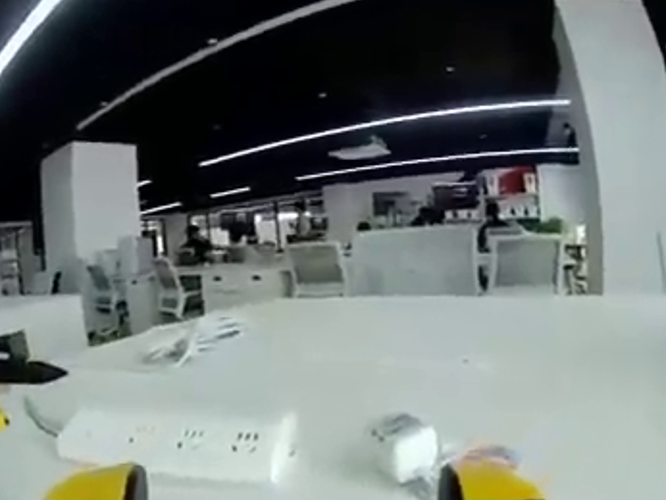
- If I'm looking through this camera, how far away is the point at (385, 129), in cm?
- about 467.0 centimetres
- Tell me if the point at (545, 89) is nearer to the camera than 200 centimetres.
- nope
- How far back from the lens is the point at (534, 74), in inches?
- about 140.9 inches
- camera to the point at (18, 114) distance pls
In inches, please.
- about 130.7 inches
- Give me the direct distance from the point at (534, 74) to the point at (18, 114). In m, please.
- about 5.488 metres
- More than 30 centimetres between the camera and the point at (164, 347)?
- yep
